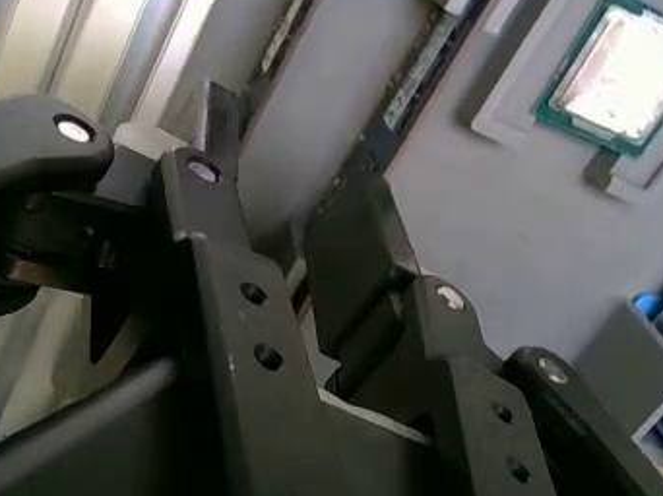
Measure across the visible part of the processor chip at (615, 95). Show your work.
Physical size ≈ 3.6 cm
Endpoints: (589, 141), (662, 15)
Size in the image = √((662 - 589)² + (141 - 15)²) = 146 px
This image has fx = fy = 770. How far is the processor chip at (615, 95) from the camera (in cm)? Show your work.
Distance = focal length · physical size / size in the image = 770 · 3.6 / 146 = 19.0 cm
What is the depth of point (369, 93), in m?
0.209
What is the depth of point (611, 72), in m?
0.199
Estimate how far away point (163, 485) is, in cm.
6.9
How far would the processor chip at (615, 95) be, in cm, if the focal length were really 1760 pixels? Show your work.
Distance = focal length · physical size / size in the image = 1760 · 3.6 / 146 = 43.4 cm
